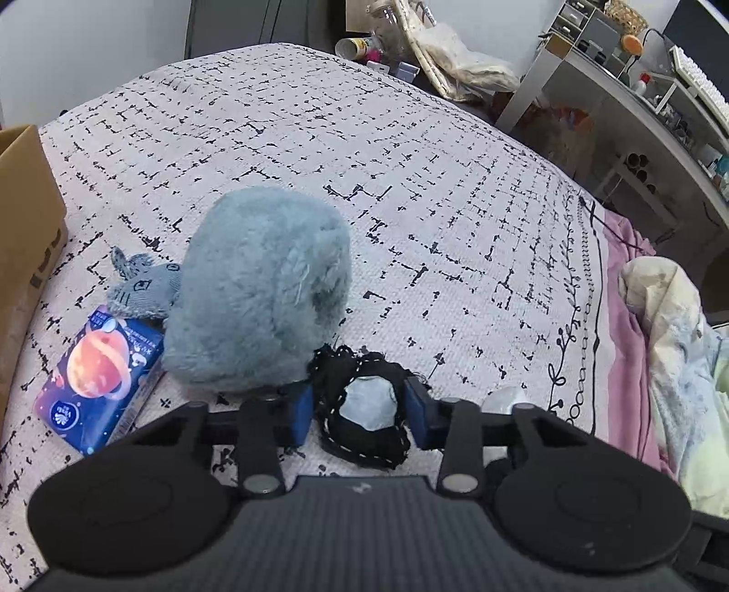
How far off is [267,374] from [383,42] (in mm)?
870

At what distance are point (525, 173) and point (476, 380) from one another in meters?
0.357

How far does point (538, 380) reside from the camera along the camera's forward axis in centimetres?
20.2

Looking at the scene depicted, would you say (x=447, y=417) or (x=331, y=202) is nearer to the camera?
(x=447, y=417)

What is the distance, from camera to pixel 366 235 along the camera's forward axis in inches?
9.48

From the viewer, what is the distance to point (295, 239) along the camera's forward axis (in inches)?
4.69

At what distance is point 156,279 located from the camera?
15.5 cm

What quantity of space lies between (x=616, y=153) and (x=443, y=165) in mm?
717

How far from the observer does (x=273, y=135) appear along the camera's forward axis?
294 mm

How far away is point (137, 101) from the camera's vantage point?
285 millimetres

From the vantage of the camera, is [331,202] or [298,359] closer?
[298,359]

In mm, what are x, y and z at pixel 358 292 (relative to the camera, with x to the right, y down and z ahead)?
(-2, -7, 208)

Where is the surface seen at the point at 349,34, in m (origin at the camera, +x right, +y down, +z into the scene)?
(-0.029, -0.654, 0.632)

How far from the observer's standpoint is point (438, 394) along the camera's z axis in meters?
0.176

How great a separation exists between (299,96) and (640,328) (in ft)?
1.664

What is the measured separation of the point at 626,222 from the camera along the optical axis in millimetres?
454

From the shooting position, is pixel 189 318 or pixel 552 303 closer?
pixel 189 318
